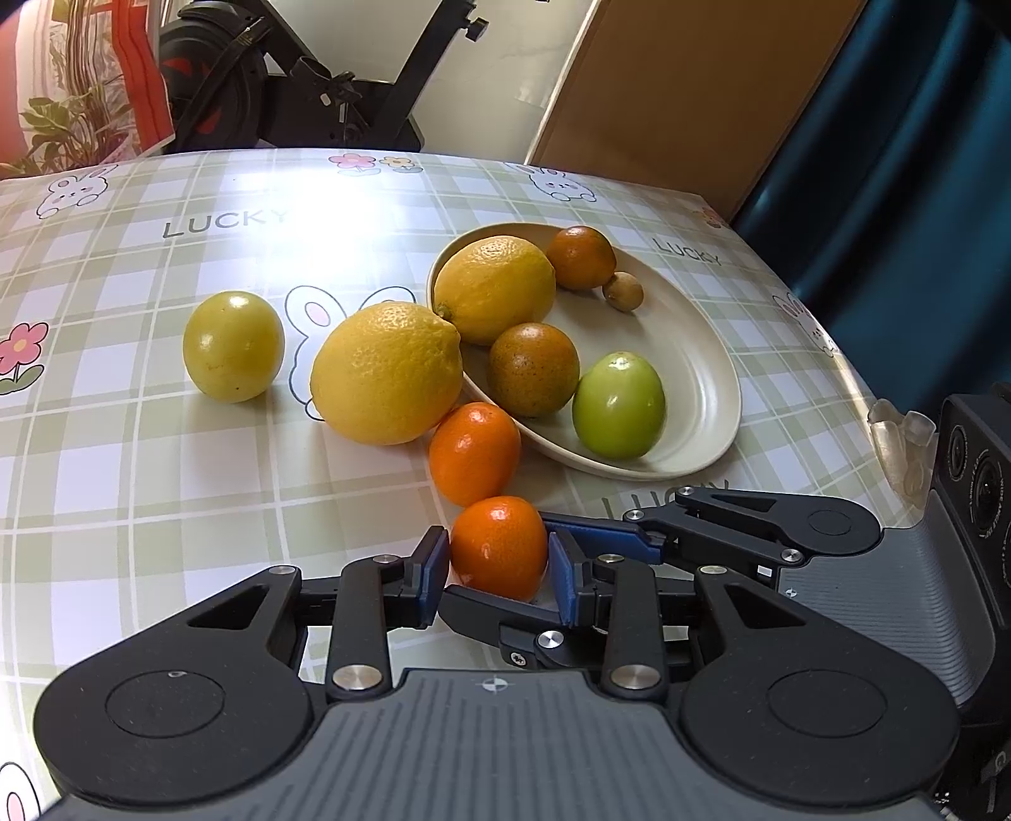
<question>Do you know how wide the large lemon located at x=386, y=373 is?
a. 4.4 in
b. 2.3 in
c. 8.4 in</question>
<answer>b</answer>
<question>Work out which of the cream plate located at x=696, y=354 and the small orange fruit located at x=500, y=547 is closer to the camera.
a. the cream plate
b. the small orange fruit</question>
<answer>b</answer>
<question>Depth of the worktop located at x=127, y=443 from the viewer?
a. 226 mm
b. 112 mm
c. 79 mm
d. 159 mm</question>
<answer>d</answer>
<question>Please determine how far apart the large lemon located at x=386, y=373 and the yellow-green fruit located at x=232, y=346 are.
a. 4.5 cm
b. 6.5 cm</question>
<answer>b</answer>
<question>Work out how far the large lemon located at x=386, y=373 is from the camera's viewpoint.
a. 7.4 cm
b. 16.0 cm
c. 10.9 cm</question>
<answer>b</answer>
